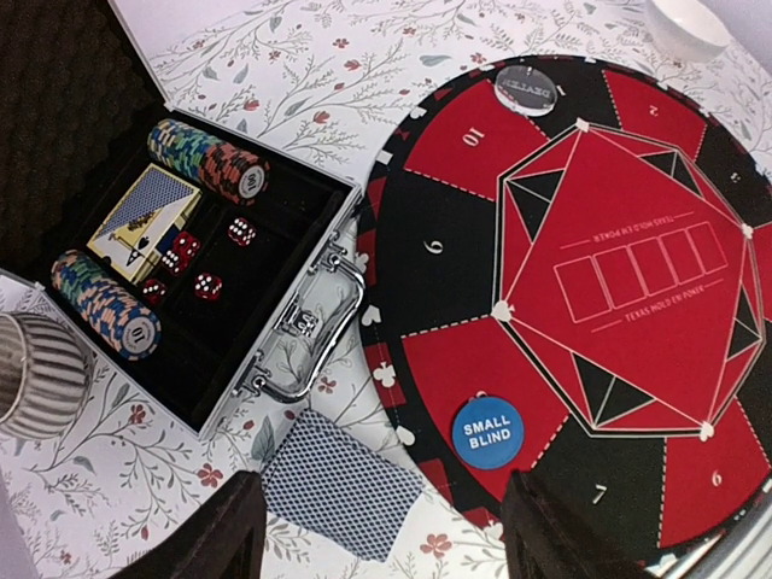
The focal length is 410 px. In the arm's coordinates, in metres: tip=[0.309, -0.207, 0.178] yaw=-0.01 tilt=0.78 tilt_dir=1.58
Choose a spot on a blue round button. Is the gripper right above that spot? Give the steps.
Blue round button: at (489, 431)
Where the gripper would land: (388, 449)
Error right in the picture: about 0.066 m
Error up in the picture: about 0.011 m
Picture right, in the arm's axes = (cos(yaw), sin(yaw)) = (cos(-0.01), sin(-0.01)) = (1.000, -0.010)
Picture up, in the arm's axes = (-sin(yaw), cos(yaw)) = (0.010, 1.000)
Move = error right * picture right + error up * picture up = 0.066 * (1.000, -0.010) + 0.011 * (0.010, 1.000) = (0.066, 0.010) m
Target = tip + move = (0.309, -0.207) + (0.066, 0.010) = (0.375, -0.197) m
Distance to move = sqrt(0.066^2 + 0.010^2) = 0.067 m
Lined up (within 0.02 m)? 0.067 >= 0.02, so no
